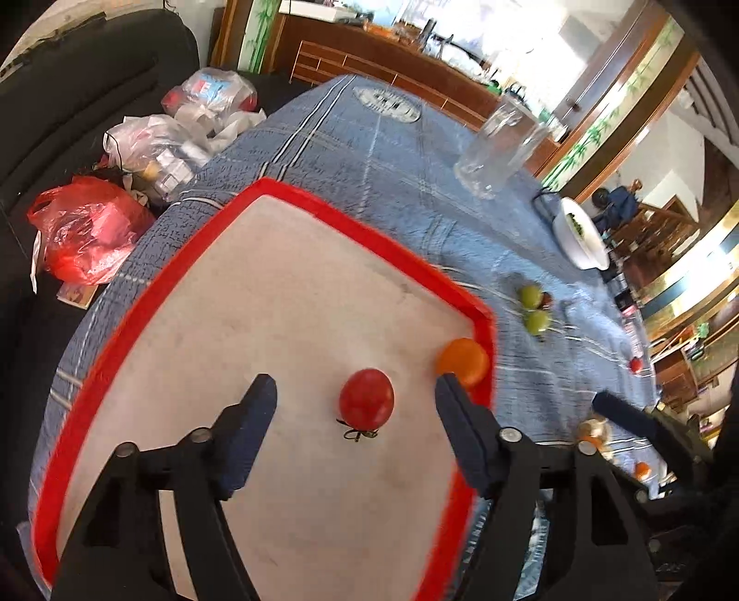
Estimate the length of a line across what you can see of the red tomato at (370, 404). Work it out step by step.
Real span: about 2.9 cm
Opposite edges: (338, 402), (394, 407)
Span in pixels = sqrt((394 - 338)^2 + (407 - 402)^2) = 56 px
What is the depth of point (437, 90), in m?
0.766
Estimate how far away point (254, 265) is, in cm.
17.1
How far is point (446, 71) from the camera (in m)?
0.696
